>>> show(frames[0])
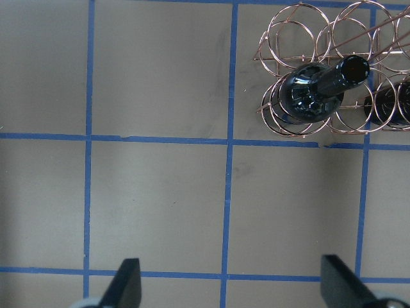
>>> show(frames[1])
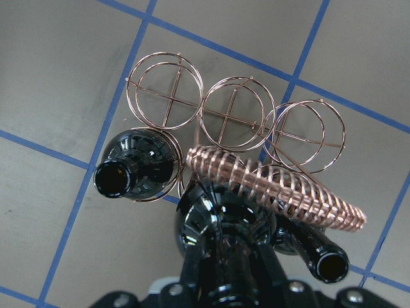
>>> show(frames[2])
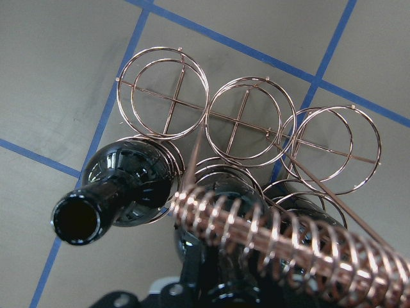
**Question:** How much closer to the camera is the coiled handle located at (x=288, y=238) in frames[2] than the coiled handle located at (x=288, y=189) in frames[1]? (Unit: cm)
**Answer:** 4.6cm

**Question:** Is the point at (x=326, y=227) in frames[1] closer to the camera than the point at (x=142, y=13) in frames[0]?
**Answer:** yes

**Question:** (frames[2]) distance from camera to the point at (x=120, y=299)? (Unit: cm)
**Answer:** 10.5cm

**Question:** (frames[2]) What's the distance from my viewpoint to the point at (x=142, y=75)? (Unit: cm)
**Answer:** 38.6cm

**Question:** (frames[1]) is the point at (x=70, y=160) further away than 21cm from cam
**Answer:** yes

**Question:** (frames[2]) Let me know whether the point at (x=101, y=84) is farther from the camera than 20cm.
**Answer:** yes

